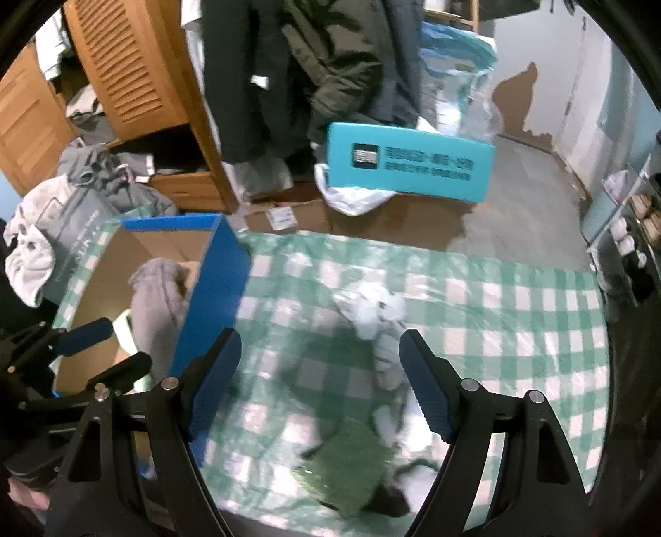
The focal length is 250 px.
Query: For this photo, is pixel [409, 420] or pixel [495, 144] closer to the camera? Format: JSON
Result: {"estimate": "pixel [409, 420]"}
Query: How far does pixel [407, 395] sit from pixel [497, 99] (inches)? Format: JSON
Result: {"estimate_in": 64.4}
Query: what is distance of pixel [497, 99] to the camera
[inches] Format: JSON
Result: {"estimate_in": 38.5}
